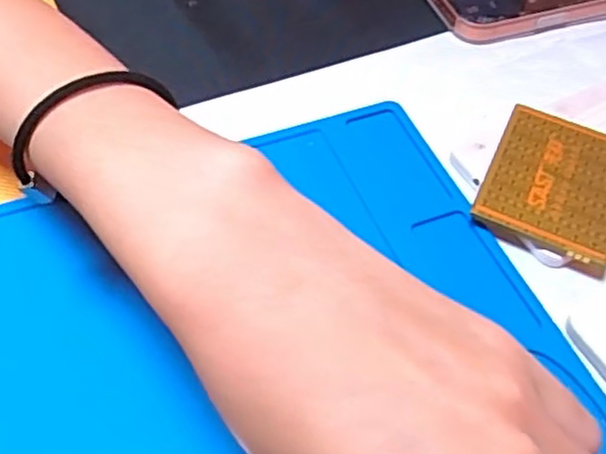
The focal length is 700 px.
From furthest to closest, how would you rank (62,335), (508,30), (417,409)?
1. (508,30)
2. (62,335)
3. (417,409)

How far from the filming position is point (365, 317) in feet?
0.547

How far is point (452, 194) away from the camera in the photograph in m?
0.303

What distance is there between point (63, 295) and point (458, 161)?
0.581 ft

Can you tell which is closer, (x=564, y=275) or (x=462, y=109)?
(x=564, y=275)

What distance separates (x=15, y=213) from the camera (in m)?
0.281

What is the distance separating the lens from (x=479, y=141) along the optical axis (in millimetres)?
315

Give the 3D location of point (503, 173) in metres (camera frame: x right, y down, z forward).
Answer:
(0.086, -0.023, 0.299)

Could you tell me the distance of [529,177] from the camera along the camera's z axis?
298 mm

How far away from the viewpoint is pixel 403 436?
0.154m

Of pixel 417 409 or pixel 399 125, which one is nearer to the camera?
pixel 417 409

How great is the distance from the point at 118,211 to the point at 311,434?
0.073 meters

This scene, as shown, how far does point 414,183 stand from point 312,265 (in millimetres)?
151

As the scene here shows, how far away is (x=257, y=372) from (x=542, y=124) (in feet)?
0.706

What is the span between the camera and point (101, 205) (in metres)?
0.182

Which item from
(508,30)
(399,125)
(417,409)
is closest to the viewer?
(417,409)

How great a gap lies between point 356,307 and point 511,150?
0.557 ft

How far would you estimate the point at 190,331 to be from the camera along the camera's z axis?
0.169 m

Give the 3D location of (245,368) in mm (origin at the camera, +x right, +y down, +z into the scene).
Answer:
(-13, 32, 162)

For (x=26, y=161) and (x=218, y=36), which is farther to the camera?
(x=218, y=36)

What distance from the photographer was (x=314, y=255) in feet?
0.561

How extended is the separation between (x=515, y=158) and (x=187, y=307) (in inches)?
7.49

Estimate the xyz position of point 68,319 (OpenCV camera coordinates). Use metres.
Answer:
(-0.088, 0.035, 0.263)
